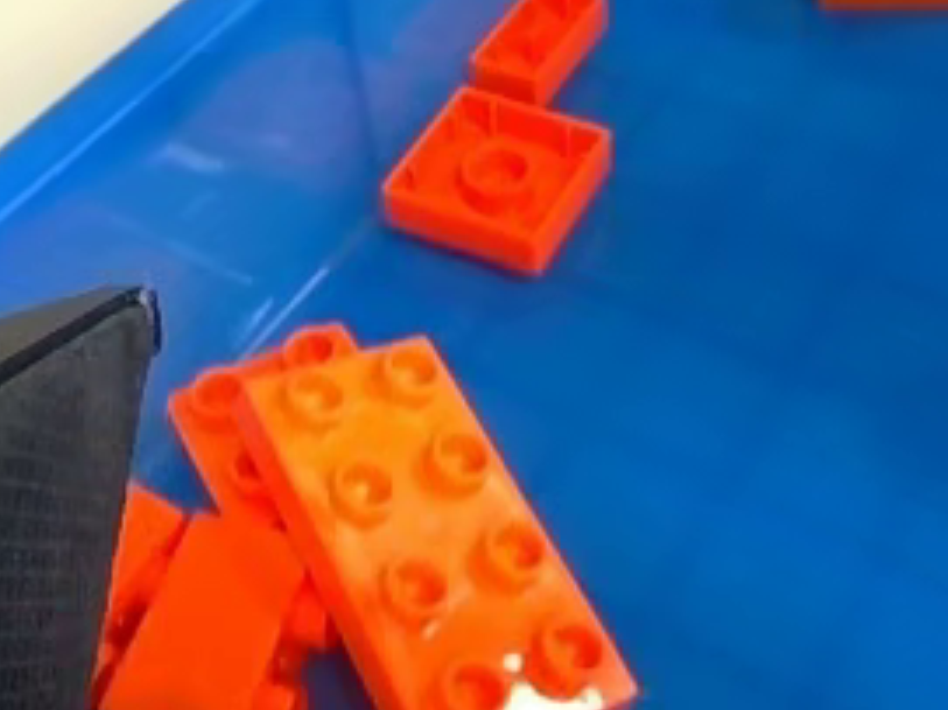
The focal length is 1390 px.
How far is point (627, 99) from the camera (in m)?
0.269
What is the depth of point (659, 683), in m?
0.187
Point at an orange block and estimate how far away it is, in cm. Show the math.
Position in the image: (477, 641)
Edges: (327, 604), (525, 507)
Size in pixels = sqrt((525 - 327)^2 + (604 - 507)^2) = 220 px
Physical size: about 3.0 cm
Depth = focal length * physical size / size in pixels = 1390 * 3.0 / 220 = 19.0 cm
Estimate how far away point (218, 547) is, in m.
0.187
